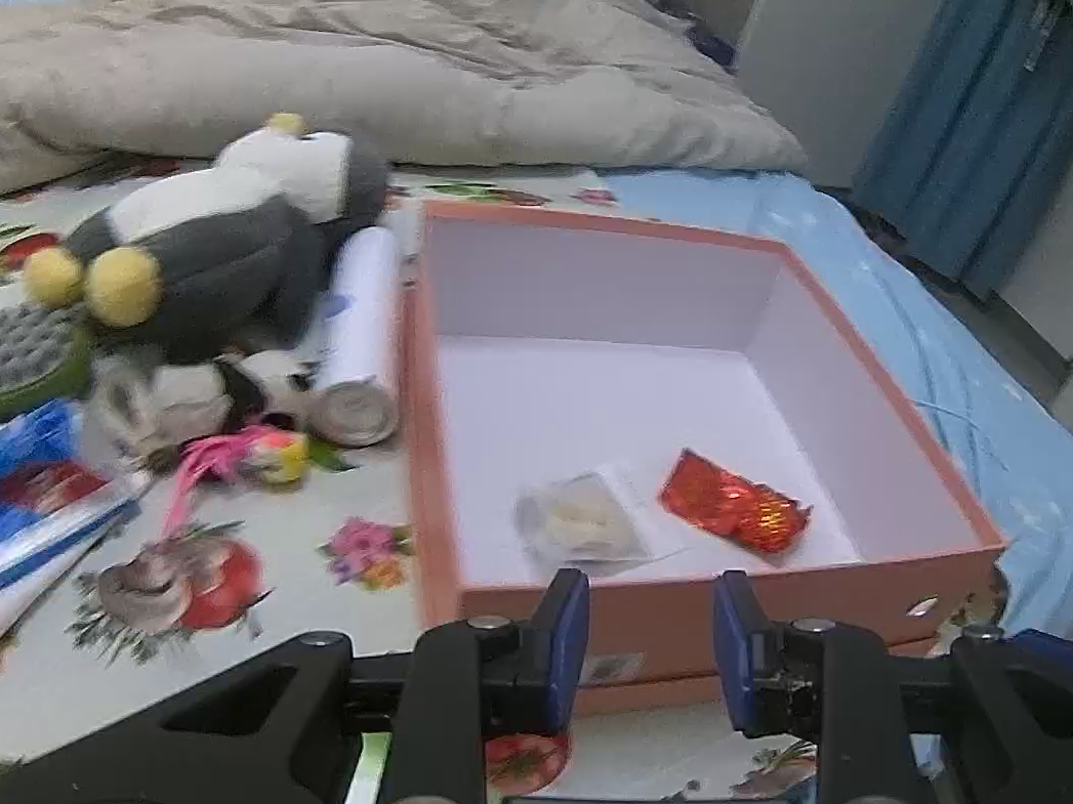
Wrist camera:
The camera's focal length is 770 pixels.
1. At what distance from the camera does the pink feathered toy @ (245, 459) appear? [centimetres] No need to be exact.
42 centimetres.
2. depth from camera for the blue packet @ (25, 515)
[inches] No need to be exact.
13 inches.
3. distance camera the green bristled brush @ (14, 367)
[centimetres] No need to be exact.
37 centimetres.
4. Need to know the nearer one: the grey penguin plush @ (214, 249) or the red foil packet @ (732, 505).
The grey penguin plush.
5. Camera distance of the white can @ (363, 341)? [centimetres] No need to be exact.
49 centimetres.
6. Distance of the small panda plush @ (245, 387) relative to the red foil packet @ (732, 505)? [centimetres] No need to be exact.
33 centimetres.
